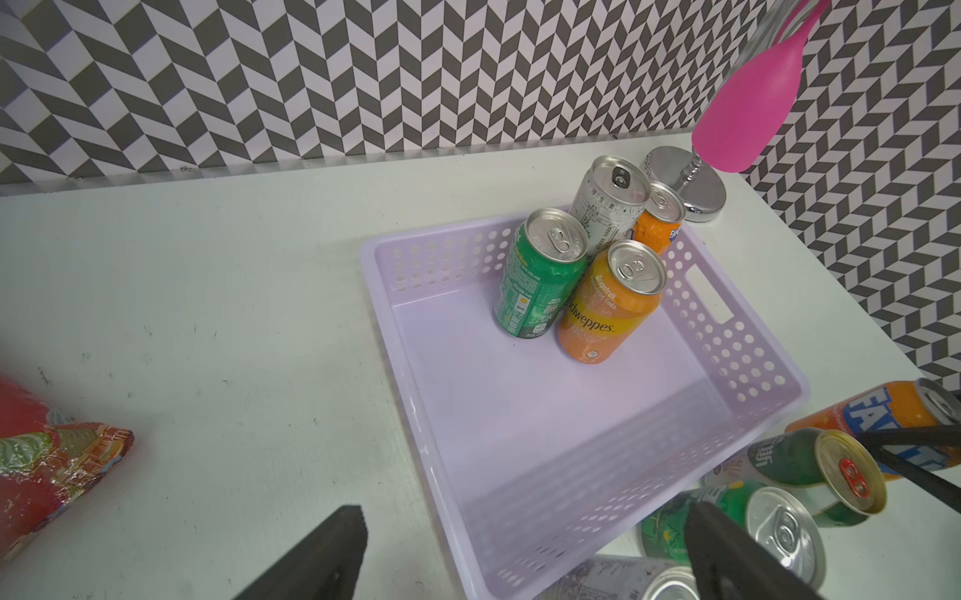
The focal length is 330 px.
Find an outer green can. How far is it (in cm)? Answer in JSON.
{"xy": [545, 265], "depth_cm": 26.8}
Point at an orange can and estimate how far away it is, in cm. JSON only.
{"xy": [615, 298], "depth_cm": 27.4}
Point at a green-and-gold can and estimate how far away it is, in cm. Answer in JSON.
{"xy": [812, 461], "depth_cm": 24.1}
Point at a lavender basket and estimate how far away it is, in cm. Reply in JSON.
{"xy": [558, 446], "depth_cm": 31.4}
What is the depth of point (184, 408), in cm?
25.9
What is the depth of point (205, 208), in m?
0.342
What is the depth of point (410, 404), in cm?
21.7
